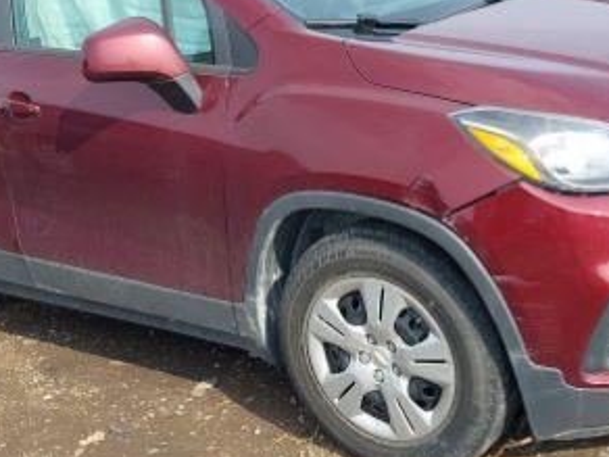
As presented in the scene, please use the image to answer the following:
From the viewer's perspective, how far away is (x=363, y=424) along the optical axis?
10.4 feet

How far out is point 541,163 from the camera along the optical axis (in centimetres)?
261

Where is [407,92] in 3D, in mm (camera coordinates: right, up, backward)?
(272, 357, -2799)

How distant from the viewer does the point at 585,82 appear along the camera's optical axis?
8.80ft

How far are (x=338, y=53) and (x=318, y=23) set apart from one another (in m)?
0.22

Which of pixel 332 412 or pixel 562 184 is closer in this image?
pixel 562 184

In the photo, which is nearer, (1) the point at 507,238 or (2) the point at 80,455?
(1) the point at 507,238

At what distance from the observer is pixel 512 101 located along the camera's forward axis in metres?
2.67

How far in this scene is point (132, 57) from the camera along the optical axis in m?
3.05

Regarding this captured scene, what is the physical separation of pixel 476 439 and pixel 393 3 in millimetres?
1372

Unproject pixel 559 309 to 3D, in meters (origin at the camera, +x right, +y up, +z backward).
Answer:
(0.64, -0.20, -2.66)

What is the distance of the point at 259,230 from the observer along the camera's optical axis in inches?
125

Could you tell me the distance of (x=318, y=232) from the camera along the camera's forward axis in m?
3.16

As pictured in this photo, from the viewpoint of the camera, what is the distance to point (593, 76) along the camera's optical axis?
2709 mm

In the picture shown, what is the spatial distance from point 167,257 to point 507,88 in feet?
4.34

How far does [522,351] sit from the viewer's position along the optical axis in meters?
2.76

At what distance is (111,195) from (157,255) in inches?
9.9

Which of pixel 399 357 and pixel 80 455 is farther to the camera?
pixel 80 455

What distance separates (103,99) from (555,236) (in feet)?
5.16

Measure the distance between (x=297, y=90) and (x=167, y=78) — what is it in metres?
0.40

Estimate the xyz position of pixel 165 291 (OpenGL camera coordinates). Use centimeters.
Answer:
(-46, -21, -355)
